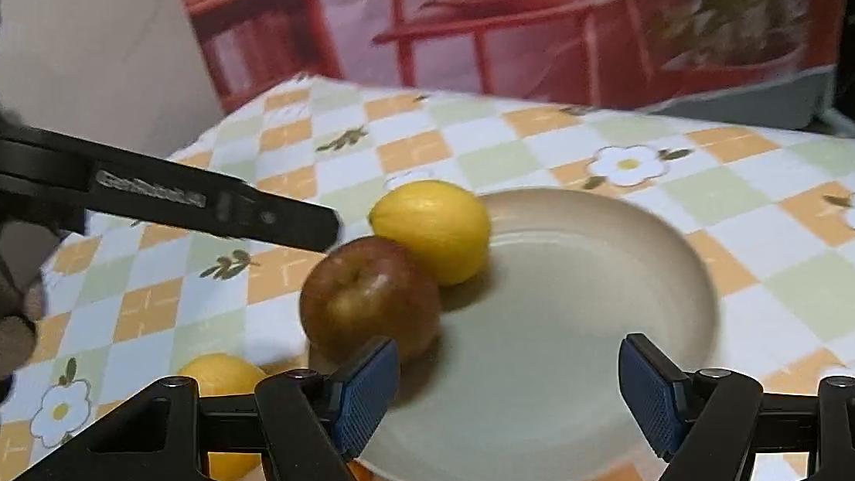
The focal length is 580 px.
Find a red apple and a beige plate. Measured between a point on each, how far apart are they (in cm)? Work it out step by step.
Red apple: pixel (370, 289), depth ≈ 24.2 cm
Beige plate: pixel (516, 407), depth ≈ 24.6 cm
Offset across the image ≈ 8.2 cm
Depth offset = 24.6 - 24.2 = 0.4 cm
Total distance = √(offset across the image² + depth offset²) = √(8.2² + 0.4²) = 8.2 cm
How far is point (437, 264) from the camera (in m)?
0.290
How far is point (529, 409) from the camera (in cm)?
24.4
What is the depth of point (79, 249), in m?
0.425
